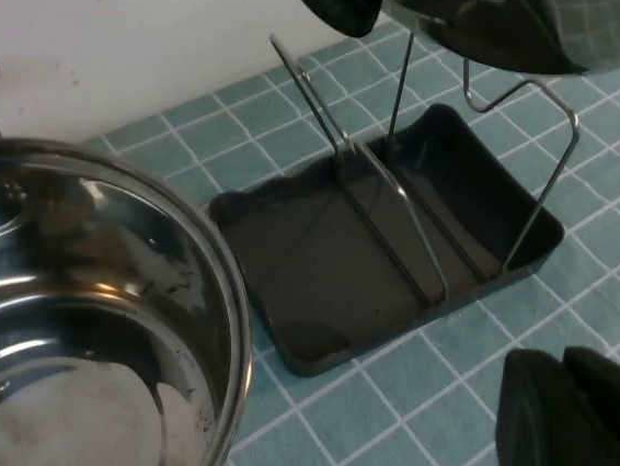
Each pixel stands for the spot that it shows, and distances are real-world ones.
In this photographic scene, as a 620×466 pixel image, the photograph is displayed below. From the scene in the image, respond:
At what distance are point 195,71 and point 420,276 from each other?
0.793 feet

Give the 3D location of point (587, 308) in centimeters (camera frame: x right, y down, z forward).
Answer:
(19.2, 5.2, 46.5)

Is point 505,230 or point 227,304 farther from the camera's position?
point 505,230

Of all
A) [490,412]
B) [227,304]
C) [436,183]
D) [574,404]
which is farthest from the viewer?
[436,183]

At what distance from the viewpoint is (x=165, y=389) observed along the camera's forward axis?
39.4 centimetres

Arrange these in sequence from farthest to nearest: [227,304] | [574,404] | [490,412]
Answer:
[490,412]
[227,304]
[574,404]

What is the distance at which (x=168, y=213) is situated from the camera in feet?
1.138

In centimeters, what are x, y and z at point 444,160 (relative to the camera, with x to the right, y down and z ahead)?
(11.0, -6.0, 54.6)

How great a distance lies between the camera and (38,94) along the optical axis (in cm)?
47.0

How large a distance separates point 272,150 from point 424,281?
166 millimetres

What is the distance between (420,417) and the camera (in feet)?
1.356

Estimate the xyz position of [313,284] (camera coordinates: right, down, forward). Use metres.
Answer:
(0.003, 0.037, 0.470)

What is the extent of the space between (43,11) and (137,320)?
0.682ft

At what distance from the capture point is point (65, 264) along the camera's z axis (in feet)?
1.282

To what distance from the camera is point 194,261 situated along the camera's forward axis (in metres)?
0.346

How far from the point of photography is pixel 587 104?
1.959 ft

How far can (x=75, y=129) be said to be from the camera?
50.9cm

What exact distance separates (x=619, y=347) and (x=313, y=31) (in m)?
0.343

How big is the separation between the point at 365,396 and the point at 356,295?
0.075 m

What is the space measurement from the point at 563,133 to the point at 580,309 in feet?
0.586

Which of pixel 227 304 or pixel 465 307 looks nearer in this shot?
pixel 227 304

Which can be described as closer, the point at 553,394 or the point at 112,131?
the point at 553,394

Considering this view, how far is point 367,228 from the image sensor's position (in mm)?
503
